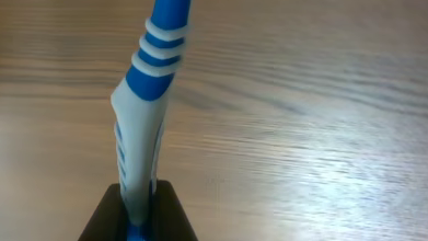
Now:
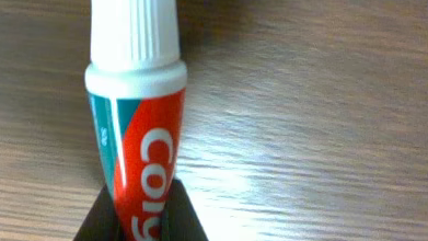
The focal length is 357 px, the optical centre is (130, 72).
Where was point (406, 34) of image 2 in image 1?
out of view
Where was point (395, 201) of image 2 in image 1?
out of view
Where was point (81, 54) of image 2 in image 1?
out of view
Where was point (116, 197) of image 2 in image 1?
moved
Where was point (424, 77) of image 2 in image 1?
out of view
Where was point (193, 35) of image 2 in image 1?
out of view
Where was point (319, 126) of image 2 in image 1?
out of view
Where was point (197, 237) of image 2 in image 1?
on the gripper
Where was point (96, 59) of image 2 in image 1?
out of view
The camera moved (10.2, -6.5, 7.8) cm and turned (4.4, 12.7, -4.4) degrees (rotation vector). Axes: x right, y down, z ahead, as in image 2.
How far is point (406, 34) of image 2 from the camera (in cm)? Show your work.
Match in image 1: out of view, so can't triangulate
Depth by eye ~ 9.0 cm
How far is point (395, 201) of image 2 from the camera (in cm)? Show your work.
Match in image 1: out of view, so can't triangulate
Depth by eye ~ 10.3 cm
